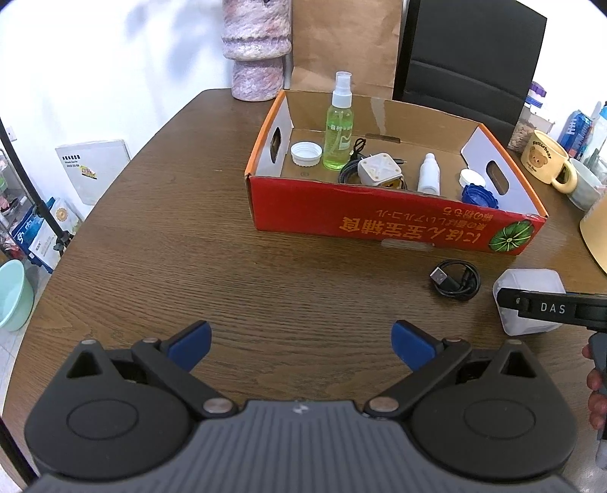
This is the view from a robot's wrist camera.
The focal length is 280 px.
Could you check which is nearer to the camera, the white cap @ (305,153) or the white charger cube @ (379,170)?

The white charger cube

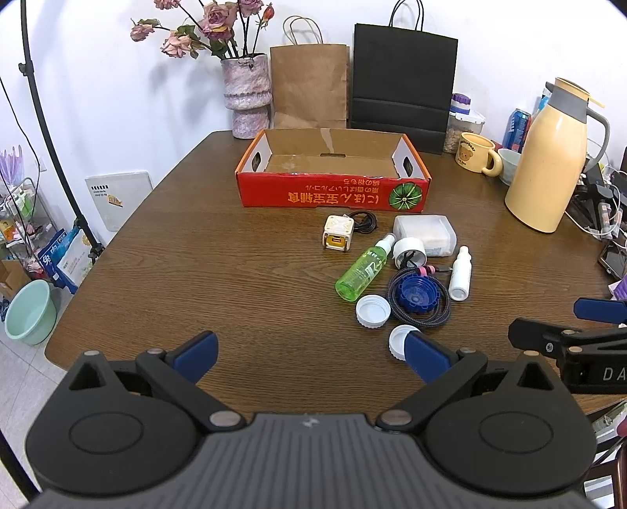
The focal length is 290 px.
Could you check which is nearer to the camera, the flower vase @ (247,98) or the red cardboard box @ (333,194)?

The red cardboard box

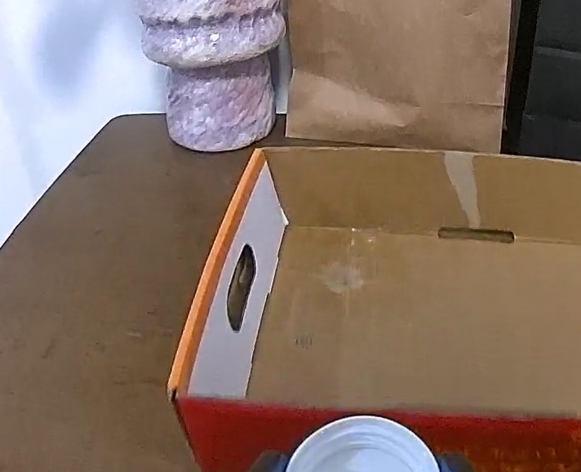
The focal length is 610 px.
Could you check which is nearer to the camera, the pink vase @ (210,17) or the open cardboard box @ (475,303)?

The open cardboard box

